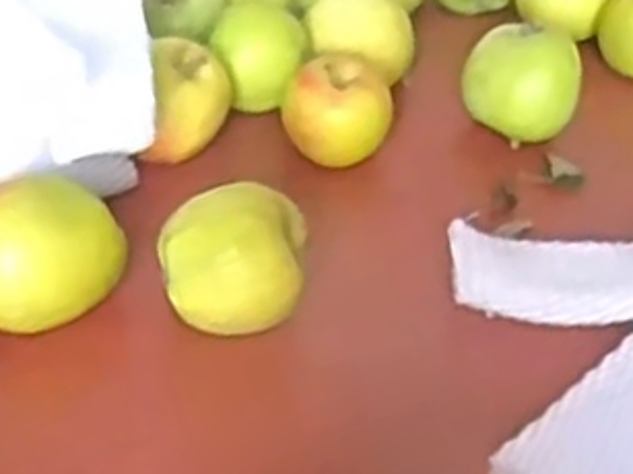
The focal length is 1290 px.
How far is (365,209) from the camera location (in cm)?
66.4

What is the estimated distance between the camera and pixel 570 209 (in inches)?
26.21

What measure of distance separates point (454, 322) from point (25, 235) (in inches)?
7.77

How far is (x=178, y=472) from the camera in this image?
1.733 feet

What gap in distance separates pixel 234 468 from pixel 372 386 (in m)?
0.075

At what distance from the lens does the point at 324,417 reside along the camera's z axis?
556 mm

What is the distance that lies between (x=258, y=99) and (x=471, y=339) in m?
0.183

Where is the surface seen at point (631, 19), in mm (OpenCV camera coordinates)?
(182, -126, 752)

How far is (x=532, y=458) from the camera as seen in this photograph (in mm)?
508

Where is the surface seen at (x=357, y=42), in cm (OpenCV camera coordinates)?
(2.3, -10.8, 71.0)

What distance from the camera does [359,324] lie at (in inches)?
23.50

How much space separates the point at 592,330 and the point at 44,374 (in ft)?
0.801

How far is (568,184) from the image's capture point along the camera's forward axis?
67.0 cm

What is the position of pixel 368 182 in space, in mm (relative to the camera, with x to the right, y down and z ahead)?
(27, -29, 681)

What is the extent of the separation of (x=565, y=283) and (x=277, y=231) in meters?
0.137

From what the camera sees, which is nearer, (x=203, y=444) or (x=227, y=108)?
(x=203, y=444)

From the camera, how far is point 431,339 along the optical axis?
58.7 cm

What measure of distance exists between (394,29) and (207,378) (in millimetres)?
248

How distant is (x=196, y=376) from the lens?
572 millimetres
